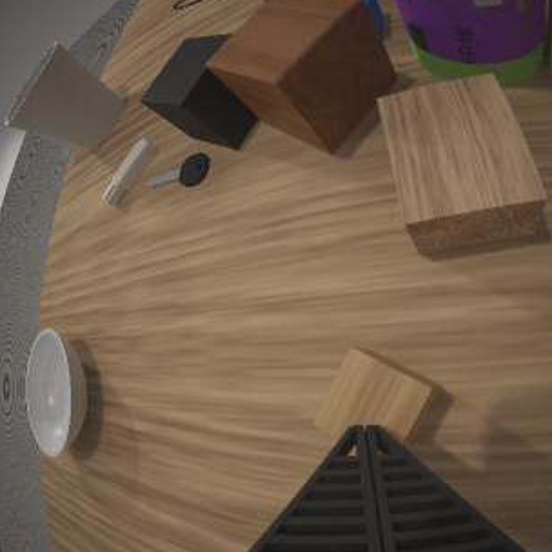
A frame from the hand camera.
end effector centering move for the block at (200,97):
0.069 m to the left / 0.111 m up.
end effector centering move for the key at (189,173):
0.087 m to the left / 0.076 m up.
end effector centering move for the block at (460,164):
0.030 m to the right / 0.073 m up.
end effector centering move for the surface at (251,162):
0.048 m to the left / 0.078 m up.
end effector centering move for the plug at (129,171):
0.142 m to the left / 0.084 m up.
